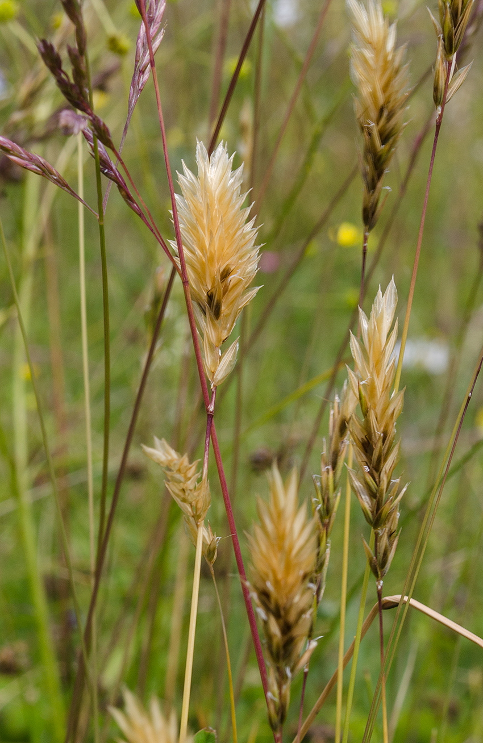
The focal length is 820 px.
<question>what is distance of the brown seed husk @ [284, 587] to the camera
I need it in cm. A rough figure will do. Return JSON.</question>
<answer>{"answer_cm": 10}</answer>
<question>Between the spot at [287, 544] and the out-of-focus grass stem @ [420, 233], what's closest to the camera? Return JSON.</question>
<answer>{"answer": "spot at [287, 544]"}</answer>
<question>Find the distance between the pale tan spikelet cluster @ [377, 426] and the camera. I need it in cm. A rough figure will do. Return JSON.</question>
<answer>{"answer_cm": 11}</answer>
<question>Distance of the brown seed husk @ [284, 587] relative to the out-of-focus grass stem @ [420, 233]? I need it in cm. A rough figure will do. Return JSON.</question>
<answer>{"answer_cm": 5}</answer>
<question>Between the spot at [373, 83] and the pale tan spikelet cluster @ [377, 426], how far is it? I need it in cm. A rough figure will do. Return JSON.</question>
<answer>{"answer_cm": 5}</answer>
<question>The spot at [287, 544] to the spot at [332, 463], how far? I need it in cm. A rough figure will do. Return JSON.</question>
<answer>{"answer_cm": 2}</answer>
